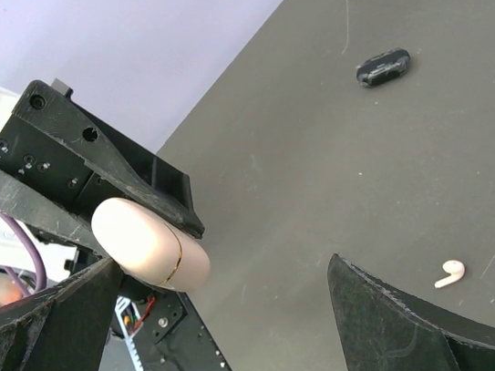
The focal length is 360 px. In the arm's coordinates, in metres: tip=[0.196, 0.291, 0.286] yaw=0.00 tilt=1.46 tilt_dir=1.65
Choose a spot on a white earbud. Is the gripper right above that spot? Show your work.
White earbud: at (453, 266)
Spot straight below the gripper: (386, 365)
Error right in the picture ≈ 0.082 m
Error up in the picture ≈ 0.077 m
Picture right, in the arm's axes = (cos(yaw), sin(yaw)) = (cos(0.00), sin(0.00)) = (1.000, 0.000)
Picture up, in the arm's axes = (-sin(yaw), cos(yaw)) = (0.000, 1.000)
Move = error right × picture right + error up × picture up = 0.082 × (1.000, 0.000) + 0.077 × (0.000, 1.000) = (0.082, 0.077) m
New position = tip + move = (0.196, 0.291) + (0.082, 0.077) = (0.278, 0.368) m
Length of the move = √(0.082² + 0.077²) = 0.112 m
Lined up (within 0.02 m)? 0.112 ≥ 0.02, so no
